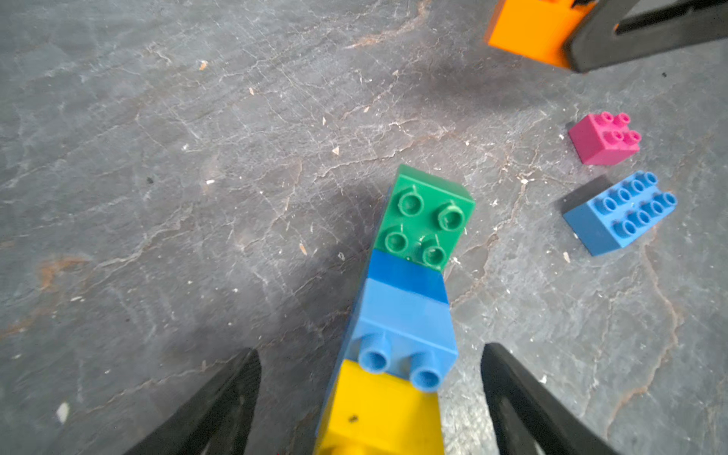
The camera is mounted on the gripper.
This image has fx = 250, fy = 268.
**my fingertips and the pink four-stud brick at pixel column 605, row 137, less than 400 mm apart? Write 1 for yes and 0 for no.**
1

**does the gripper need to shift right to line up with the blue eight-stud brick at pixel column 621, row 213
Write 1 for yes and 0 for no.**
1

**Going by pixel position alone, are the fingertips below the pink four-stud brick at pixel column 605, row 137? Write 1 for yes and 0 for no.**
1

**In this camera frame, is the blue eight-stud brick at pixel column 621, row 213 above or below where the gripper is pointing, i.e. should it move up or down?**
up

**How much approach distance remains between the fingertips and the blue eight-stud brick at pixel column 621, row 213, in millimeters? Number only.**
84

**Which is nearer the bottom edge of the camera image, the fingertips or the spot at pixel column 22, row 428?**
the spot at pixel column 22, row 428

